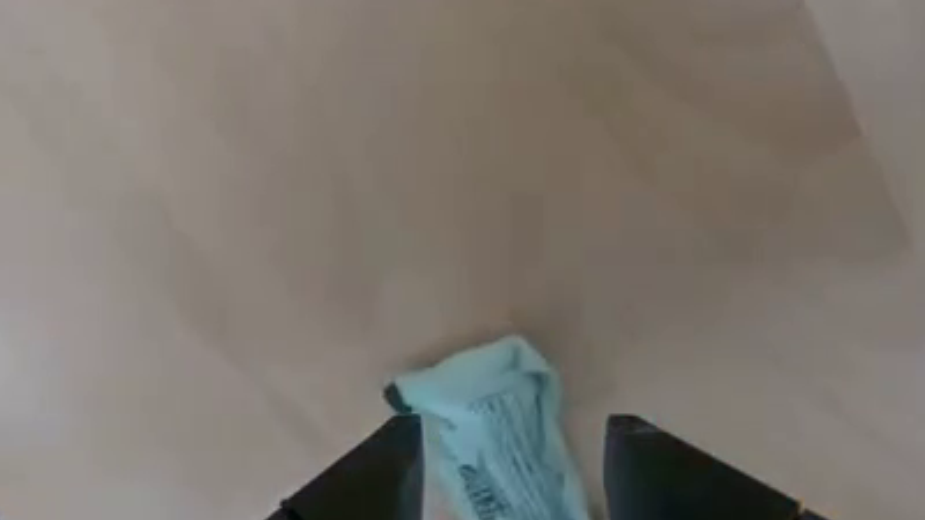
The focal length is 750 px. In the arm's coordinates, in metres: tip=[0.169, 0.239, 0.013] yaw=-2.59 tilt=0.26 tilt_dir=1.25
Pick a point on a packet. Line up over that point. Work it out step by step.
Packet: at (507, 479)
Spot straight below the gripper: (525, 370)
Error right in the image: about -0.002 m
Error up in the image: about -0.024 m
Image right, in the arm's axes = (cos(yaw), sin(yaw)) = (cos(-2.59), sin(-2.59)) = (-0.852, -0.524)
Image up, in the arm's axes = (-sin(yaw), cos(yaw)) = (0.524, -0.852)
Move = error right * image right + error up * image up = -0.002 * (-0.852, -0.524) + (-0.024) * (0.524, -0.852) = (-0.011, 0.021) m
Target = tip + move = (0.169, 0.239) + (-0.011, 0.021) = (0.158, 0.260) m
Length of the move = sqrt((-0.011)^2 + 0.021^2) = 0.024 m
Lined up before moving (within 0.02 m)? 0.024 >= 0.02, so no
